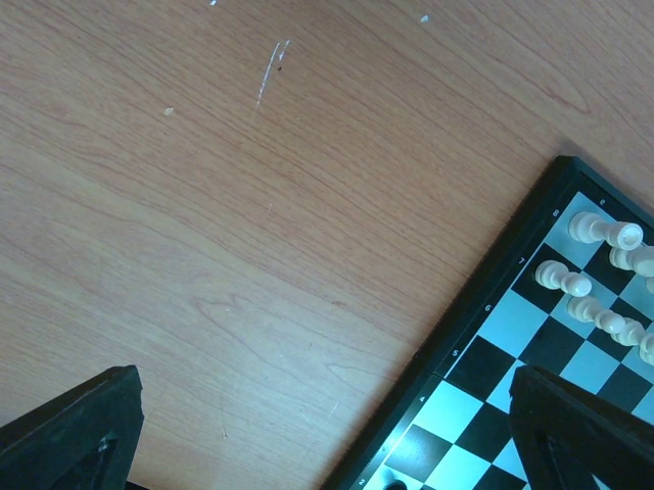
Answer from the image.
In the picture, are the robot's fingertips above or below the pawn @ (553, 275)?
Below
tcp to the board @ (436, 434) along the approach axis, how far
0.098m
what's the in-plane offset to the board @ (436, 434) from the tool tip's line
0.067m right; 0.131m down
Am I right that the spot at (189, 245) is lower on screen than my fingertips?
No
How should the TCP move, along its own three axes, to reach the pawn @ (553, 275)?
0.123m right; 0.032m down; 0.117m forward
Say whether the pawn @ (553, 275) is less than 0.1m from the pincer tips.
No
